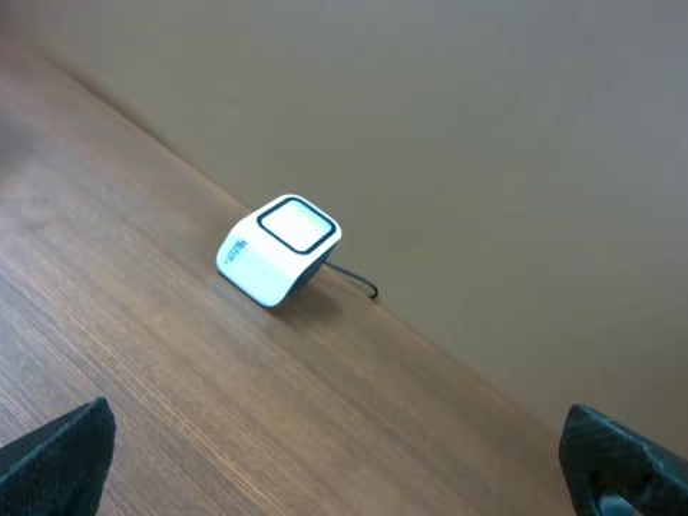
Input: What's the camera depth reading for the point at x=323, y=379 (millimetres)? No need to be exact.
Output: 448
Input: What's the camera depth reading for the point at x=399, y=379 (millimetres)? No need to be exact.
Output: 523
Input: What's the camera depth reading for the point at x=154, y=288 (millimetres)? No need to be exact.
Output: 426
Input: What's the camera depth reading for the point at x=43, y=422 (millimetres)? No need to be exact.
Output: 267
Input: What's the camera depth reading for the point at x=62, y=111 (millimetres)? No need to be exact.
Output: 641
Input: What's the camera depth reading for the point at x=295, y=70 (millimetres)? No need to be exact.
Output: 637
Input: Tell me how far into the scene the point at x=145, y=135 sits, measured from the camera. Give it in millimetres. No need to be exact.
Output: 732
